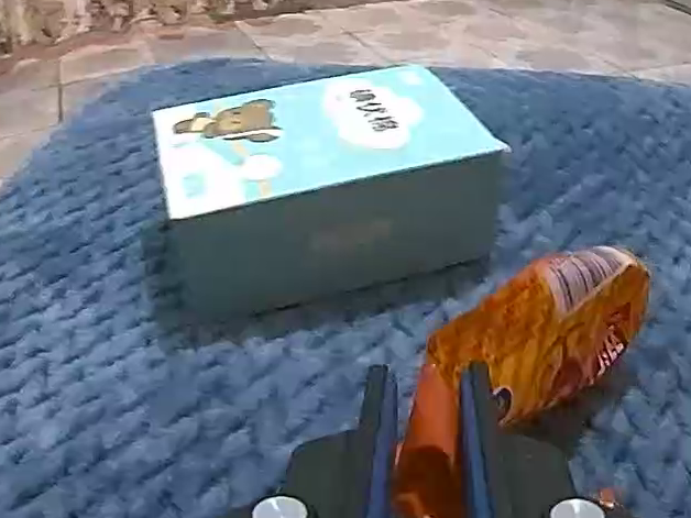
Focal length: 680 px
[request] On which side should I place a label so it sits over the orange snack wrapper, left or right?
[reply] right
[request] With the camera held level facing north, which way from centre lies the orange snack wrapper, west or east?
[reply] east
